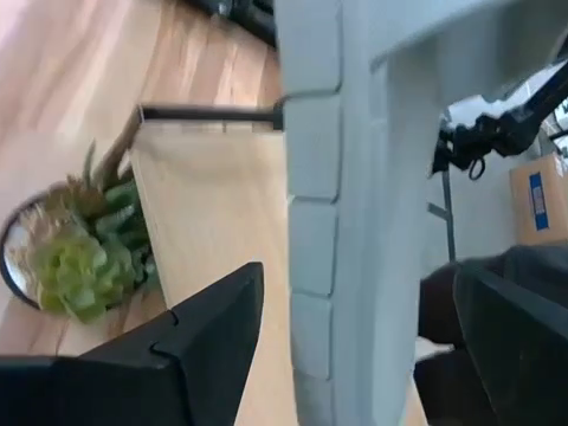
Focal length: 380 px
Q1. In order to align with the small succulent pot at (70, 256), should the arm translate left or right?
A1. From the hand's current position, the small succulent pot at (70, 256) is to the left.

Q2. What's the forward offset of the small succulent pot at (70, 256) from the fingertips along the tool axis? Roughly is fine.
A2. The forward distance from the fingertips along the approach axis to the small succulent pot at (70, 256) is 146mm.

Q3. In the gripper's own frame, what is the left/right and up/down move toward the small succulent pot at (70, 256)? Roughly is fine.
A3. To center the small succulent pot at (70, 256) on the tool axis, the gripper moves 196mm left and 63mm down.

